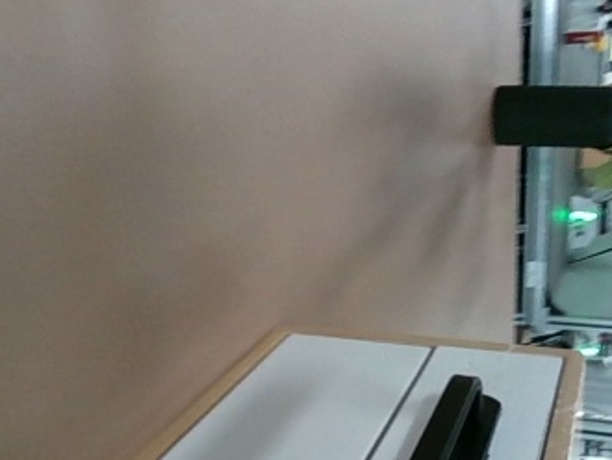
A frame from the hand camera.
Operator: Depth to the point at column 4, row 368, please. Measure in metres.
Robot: About 0.288 metres.
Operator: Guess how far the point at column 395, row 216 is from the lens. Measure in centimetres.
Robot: About 73.5 centimetres.
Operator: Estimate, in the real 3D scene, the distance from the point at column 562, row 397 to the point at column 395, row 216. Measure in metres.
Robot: About 0.389 metres.
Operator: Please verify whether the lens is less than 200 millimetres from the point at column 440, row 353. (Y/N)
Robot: N.
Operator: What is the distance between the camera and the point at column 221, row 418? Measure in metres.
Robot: About 0.406 metres.
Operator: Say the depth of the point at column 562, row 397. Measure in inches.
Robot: About 14.3 inches.
